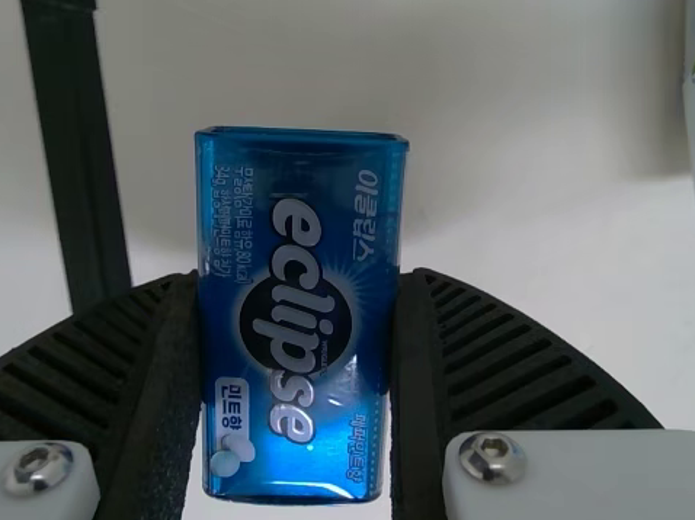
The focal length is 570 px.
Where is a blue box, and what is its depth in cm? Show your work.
Pixel: (298, 206)
Edge pixels: (288, 501), (302, 131)
Size in pixels = √((302 − 288)² + (501 − 131)²) = 370 px
True size ≈ 7.1 cm
Distance = focal length × true size ÷ size in pixels = 570 × 7.1 ÷ 370 = 10.9 cm
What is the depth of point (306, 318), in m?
0.10
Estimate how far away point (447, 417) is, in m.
0.08
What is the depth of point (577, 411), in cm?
7.6
